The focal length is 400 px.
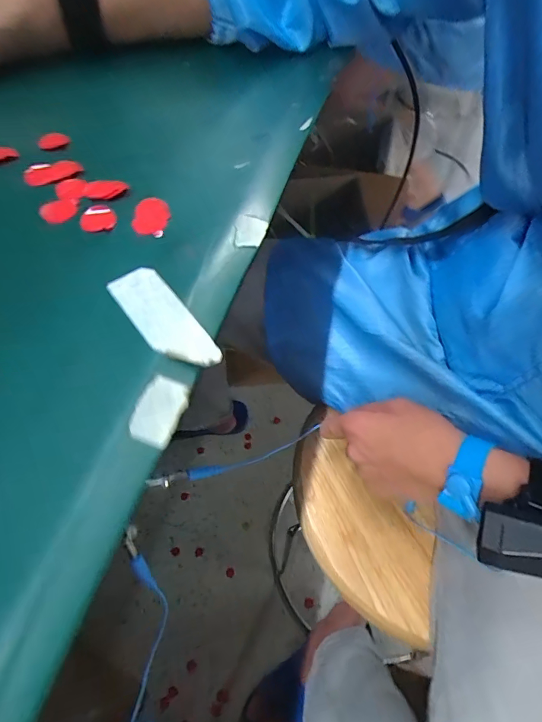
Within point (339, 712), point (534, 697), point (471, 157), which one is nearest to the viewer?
point (534, 697)

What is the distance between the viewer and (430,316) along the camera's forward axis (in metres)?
0.36

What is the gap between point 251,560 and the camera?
777mm

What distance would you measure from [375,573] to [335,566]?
0.04 m

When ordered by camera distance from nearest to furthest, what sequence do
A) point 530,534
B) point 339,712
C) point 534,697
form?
point 530,534 → point 534,697 → point 339,712

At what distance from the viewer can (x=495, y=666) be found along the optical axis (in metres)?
0.28

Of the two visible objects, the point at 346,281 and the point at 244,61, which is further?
the point at 346,281

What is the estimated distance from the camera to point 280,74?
28.1cm

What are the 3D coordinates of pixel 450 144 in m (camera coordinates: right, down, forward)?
(0.556, -0.671, 1.248)

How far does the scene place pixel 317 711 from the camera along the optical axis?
0.50 metres

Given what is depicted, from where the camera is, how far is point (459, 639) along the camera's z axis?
0.974 feet

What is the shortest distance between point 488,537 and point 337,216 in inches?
28.28

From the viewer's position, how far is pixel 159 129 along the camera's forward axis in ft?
0.87

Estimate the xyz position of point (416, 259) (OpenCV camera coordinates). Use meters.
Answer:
(0.139, -0.096, 0.384)

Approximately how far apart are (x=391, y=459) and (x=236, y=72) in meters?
0.31

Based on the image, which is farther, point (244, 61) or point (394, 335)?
point (394, 335)

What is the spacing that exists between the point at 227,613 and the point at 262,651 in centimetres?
8.6

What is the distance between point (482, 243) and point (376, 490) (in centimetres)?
21.9

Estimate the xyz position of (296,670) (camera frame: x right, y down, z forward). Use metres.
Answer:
(0.043, 0.519, 0.674)

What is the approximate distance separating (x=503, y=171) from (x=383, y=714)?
0.53 m

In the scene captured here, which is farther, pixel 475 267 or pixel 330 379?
pixel 330 379

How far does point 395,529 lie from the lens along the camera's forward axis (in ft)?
1.30

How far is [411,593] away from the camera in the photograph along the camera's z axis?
36.2cm
